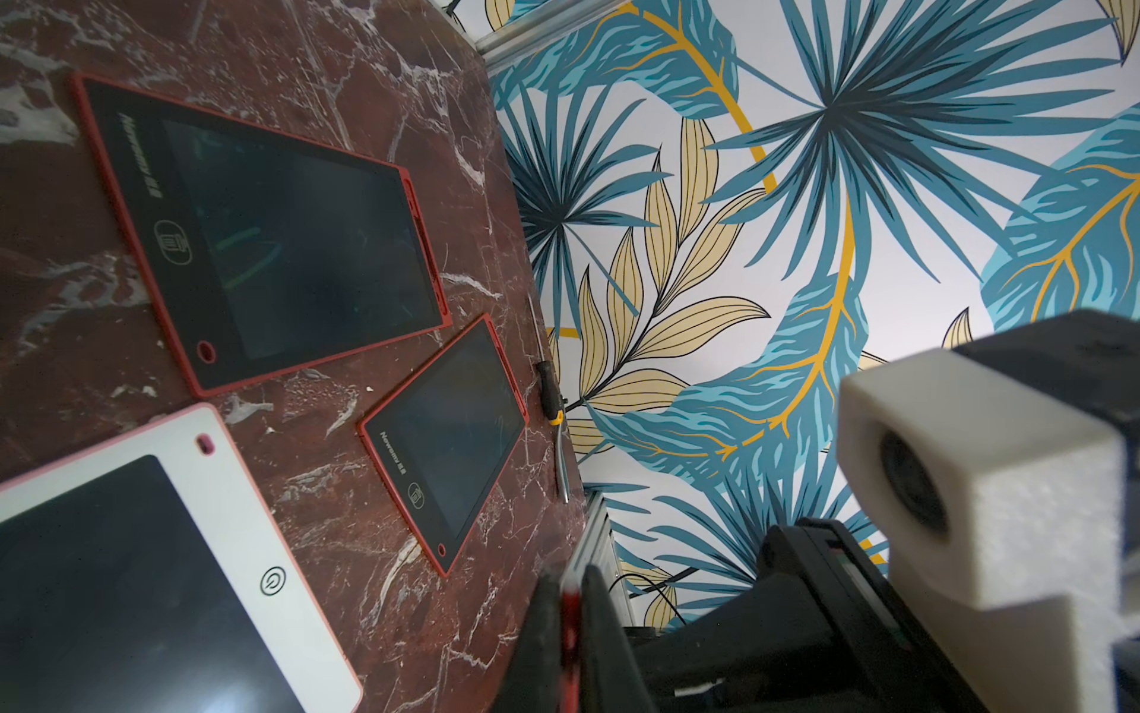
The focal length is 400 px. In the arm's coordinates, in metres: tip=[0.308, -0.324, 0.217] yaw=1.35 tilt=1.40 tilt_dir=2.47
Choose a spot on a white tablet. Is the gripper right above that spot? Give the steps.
White tablet: pixel (160, 610)
Going straight down, the gripper lands at: (569, 581)
Offset right in the picture ≈ 0.018 m (as if seen from straight overhead; perspective puts the point's pixel left of the landing spot)
Offset up in the picture ≈ 0.002 m
Picture right, in the arm's axes = (cos(yaw), sin(yaw)) = (cos(1.35), sin(1.35)) = (0.219, 0.976)
Picture up, in the arm's axes = (-sin(yaw), cos(yaw)) = (-0.976, 0.219)
Move = offset right * picture right + offset up * picture up = 0.018 * (0.219, 0.976) + 0.002 * (-0.976, 0.219) = (0.002, 0.018) m
New position = tip + move = (0.308, -0.324) + (0.002, 0.018) = (0.310, -0.306) m
Length of the move = sqrt(0.002^2 + 0.018^2) = 0.018 m
Lined up (within 0.02 m)? 0.018 < 0.02, so yes
